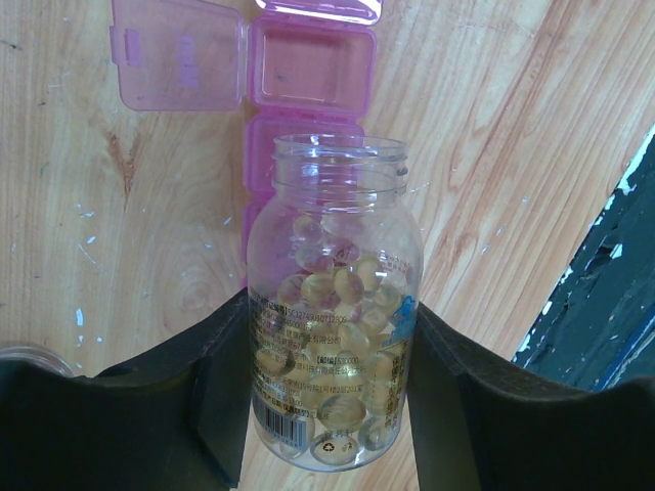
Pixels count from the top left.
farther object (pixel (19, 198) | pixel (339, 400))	pixel (19, 198)
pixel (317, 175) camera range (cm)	10.0
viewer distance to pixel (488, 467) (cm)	6.7
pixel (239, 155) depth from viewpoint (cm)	15.3
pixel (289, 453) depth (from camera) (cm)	11.6
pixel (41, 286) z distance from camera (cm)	16.4
